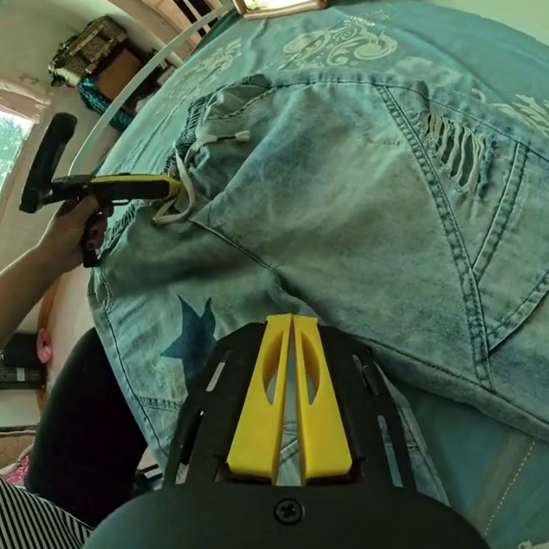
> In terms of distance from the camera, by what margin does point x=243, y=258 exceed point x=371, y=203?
38 mm
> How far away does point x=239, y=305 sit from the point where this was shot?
221 mm
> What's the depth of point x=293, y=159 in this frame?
244 mm
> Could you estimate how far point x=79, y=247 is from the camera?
263 mm
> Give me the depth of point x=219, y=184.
288 mm
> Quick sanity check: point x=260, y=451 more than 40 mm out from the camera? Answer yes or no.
yes
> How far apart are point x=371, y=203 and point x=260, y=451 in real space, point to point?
200 mm
